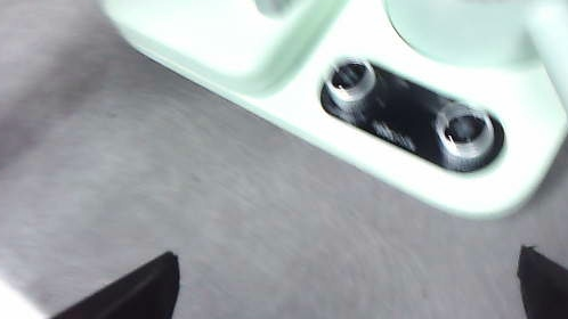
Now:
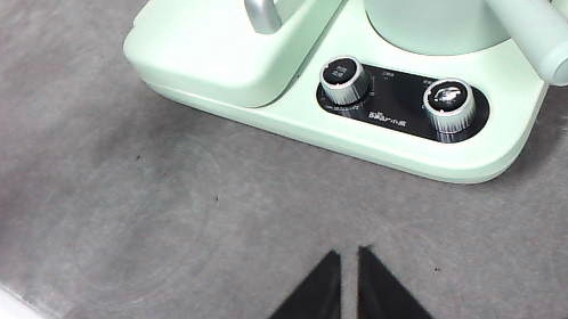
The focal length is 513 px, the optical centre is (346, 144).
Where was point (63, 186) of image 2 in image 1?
[27, 135]
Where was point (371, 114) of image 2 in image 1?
[376, 124]
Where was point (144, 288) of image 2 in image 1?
[115, 268]
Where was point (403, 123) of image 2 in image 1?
[410, 142]
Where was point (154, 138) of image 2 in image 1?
[131, 95]
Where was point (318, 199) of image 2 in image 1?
[308, 198]
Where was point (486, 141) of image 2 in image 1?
[498, 179]
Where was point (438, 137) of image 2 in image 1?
[447, 165]
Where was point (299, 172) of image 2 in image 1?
[289, 163]
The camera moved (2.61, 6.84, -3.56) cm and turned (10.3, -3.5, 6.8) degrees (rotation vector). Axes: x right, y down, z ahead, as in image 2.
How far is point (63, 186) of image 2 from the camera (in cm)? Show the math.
In image 1: (27, 135)
Lens distortion: small
With the camera's turn undone = (27, 135) rotated by (-10.3, 3.5, -6.8) degrees = (70, 262)
Disparity in y = 262 − 186 = 76 px
Pixels from centre = 262 − 144 = 118 px
Depth = (focal length × move down − pixels from centre × move ahead) / disparity = (513 × 6.84 − 118 × (-3.56)) / 76 = (3508.92 − (-420.08)) / 76 = 3929 / 76 = 51.7 cm
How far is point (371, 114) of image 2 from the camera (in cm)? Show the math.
In image 1: (376, 124)
Lens distortion: small
With the camera's turn undone = (376, 124) rotated by (-10.3, 3.5, -6.8) degrees = (411, 211)
Disparity in y = 211 − 114 = 97 px
Pixels from centre = 211 − 144 = 67 px
Depth = (focal length × move down − pixels from centre × move ahead) / disparity = (513 × 6.84 − 67 × (-3.56)) / 97 = (3508.92 − (-238.52)) / 97 = 3747.44 / 97 = 38.6 cm
